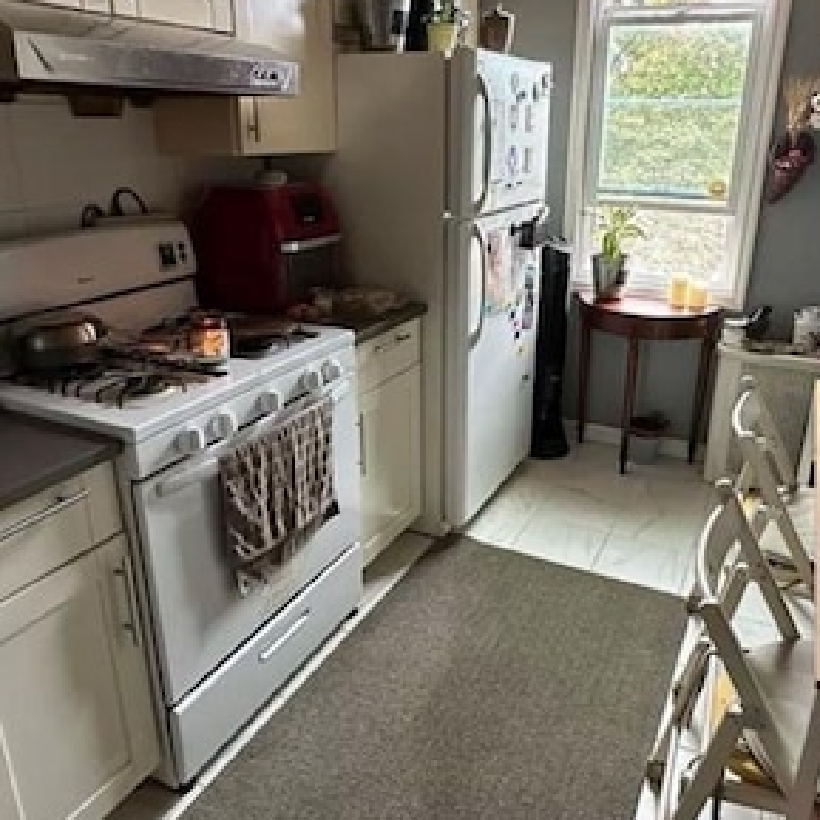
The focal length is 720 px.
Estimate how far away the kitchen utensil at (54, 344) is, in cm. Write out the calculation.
Edge pixels: (13, 348), (106, 334)
True size ≈ 21.0 cm
Size in pixels = √((106 − 13)² + (348 − 334)²) = 94 px
Depth = focal length × true size / size in pixels = 720 × 21.0 / 94 = 160.9 cm
